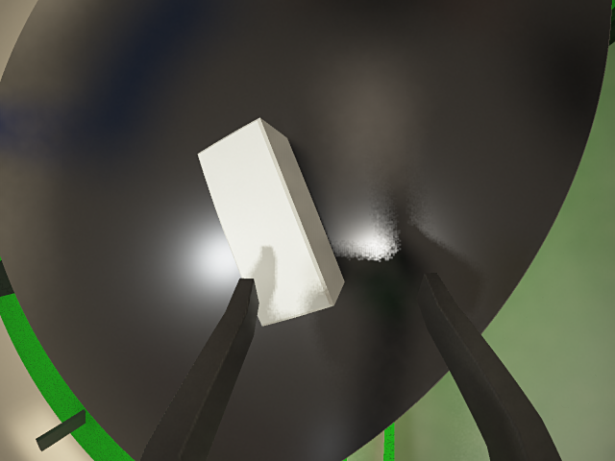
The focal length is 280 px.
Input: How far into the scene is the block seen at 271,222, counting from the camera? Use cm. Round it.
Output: The block seen at 271,222 sits 13 cm from the camera.
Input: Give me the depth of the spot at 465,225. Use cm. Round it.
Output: The distance from the camera to the spot at 465,225 is 15 cm.
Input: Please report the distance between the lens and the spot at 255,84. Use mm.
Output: The estimated depth of the spot at 255,84 from the camera is 172 mm.
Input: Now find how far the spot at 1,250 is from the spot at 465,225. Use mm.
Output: Measured point to point, the spot at 465,225 and the spot at 1,250 are 808 mm apart.
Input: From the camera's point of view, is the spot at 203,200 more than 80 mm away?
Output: Yes.
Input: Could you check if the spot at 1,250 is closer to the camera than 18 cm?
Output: No.
